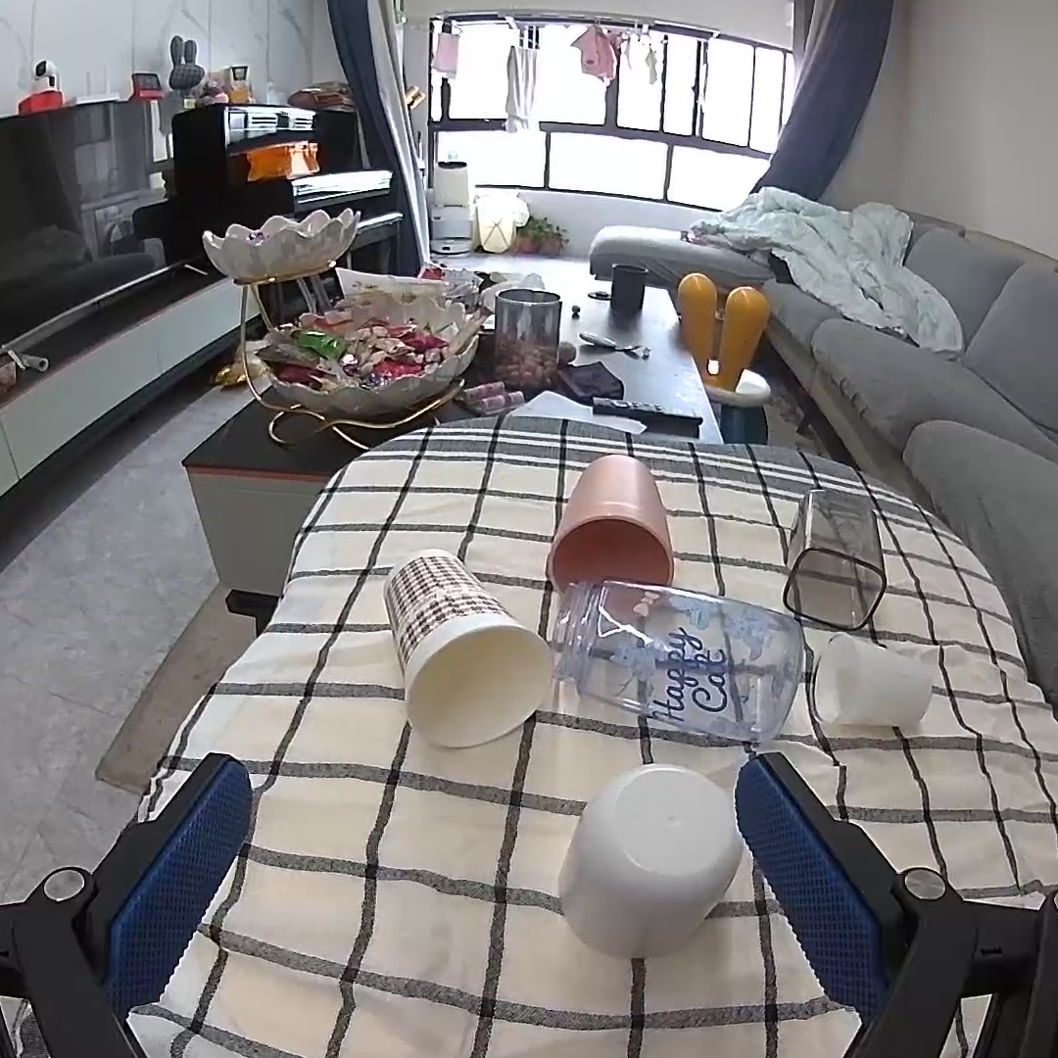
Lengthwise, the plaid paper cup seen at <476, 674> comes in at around 3.9 in.
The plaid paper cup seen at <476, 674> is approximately 2.5 in in width.
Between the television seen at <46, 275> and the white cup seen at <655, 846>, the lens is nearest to the white cup.
